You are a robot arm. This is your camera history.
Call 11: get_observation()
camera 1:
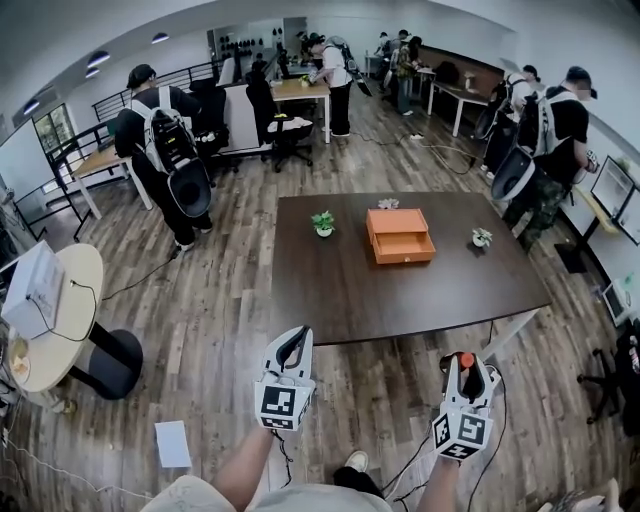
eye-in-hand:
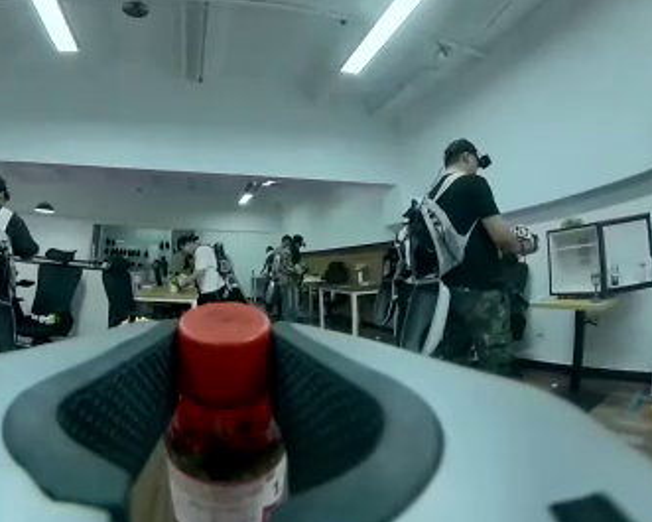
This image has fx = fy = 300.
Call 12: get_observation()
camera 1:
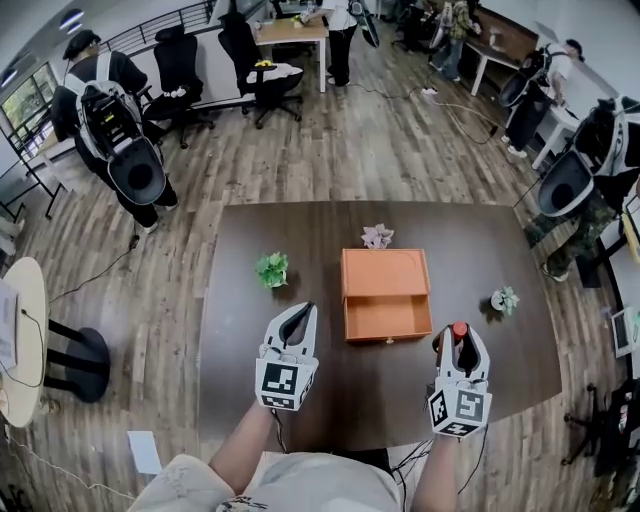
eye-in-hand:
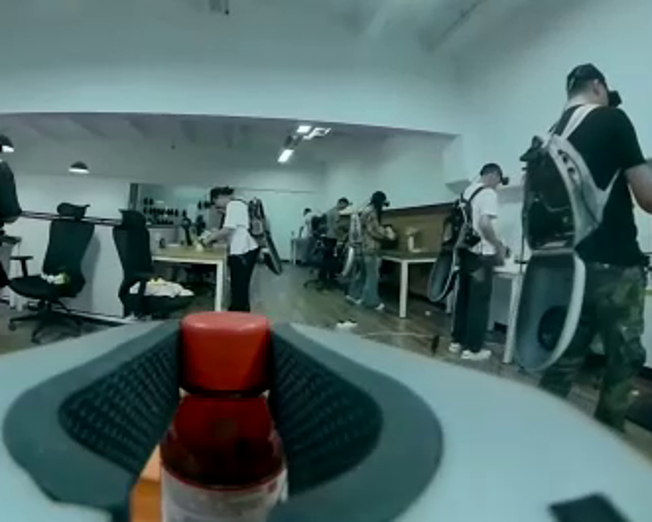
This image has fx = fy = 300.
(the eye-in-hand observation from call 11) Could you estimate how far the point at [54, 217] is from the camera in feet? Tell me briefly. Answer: That's 13.5 feet.
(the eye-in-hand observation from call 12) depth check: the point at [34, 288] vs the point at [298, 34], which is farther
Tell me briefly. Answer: Probably the point at [298, 34].
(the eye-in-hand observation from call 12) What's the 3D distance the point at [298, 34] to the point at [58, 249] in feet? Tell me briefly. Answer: It comes to 10.6 feet.
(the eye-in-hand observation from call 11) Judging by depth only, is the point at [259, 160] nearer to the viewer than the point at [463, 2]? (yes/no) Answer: no
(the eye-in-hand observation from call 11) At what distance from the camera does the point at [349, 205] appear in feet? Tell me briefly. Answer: It's about 18.1 feet away.
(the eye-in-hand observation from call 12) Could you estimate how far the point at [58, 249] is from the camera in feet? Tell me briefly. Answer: Around 6.3 feet.
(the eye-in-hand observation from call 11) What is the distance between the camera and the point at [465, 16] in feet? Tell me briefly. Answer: Close to 7.5 feet.
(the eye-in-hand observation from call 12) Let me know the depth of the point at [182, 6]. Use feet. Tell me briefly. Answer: I'd say 6.9 feet.
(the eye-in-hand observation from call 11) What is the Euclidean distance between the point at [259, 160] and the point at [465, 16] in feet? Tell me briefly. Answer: Roughly 8.8 feet in a straight line.
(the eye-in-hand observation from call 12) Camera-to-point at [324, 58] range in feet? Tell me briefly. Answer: Its depth is about 8.8 feet.
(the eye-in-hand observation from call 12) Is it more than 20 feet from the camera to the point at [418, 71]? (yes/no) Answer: no
